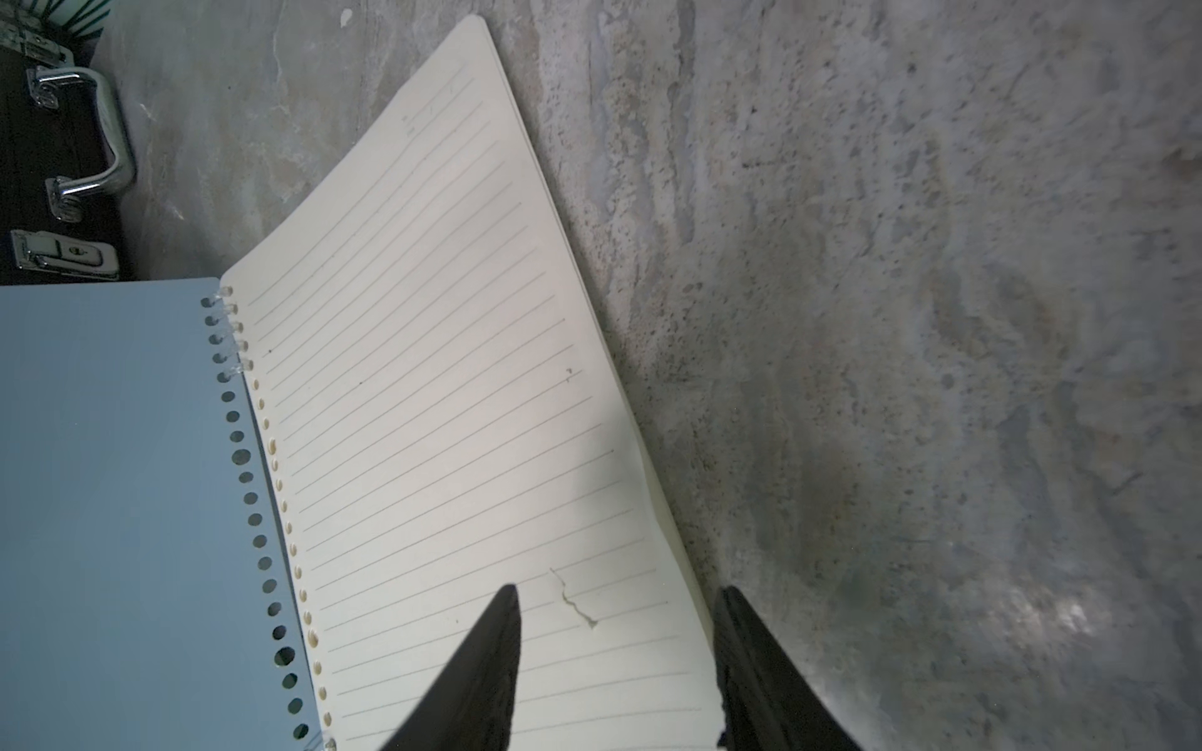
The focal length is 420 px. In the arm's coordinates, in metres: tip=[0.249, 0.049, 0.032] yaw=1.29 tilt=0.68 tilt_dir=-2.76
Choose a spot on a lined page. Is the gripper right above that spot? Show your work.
Lined page: pixel (461, 473)
Where the gripper would land: (658, 566)
Gap right in the picture ≈ -0.076 m
Gap up in the picture ≈ 0.019 m
Picture right, in the arm's axes = (cos(yaw), sin(yaw)) = (cos(1.29), sin(1.29)) = (0.277, 0.961)
Picture up, in the arm's axes = (-sin(yaw), cos(yaw)) = (-0.961, 0.277)
Move = gap right × picture right + gap up × picture up = -0.076 × (0.277, 0.961) + 0.019 × (-0.961, 0.277) = (-0.039, -0.068) m
Goal = tip + move = (0.249, 0.049) + (-0.039, -0.068) = (0.210, -0.019) m
Length of the move = √((-0.039)² + (-0.068)²) = 0.078 m
Lined up (within 0.02 m)? 0.078 ≥ 0.02, so no
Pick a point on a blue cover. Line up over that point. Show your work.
Blue cover: pixel (139, 645)
Where the gripper would land: (658, 566)
Gap right in the picture ≈ -0.208 m
Gap up in the picture ≈ -0.051 m
Picture right, in the arm's axes = (cos(yaw), sin(yaw)) = (cos(1.29), sin(1.29)) = (0.277, 0.961)
Picture up, in the arm's axes = (-sin(yaw), cos(yaw)) = (-0.961, 0.277)
Move = gap right × picture right + gap up × picture up = -0.208 × (0.277, 0.961) + (-0.051) × (-0.961, 0.277) = (-0.009, -0.214) m
Goal = tip + move = (0.249, 0.049) + (-0.009, -0.214) = (0.240, -0.165) m
Length of the move = √((-0.009)² + (-0.214)²) = 0.214 m
Lined up before the move (within 0.02 m)? 0.214 ≥ 0.02, so no
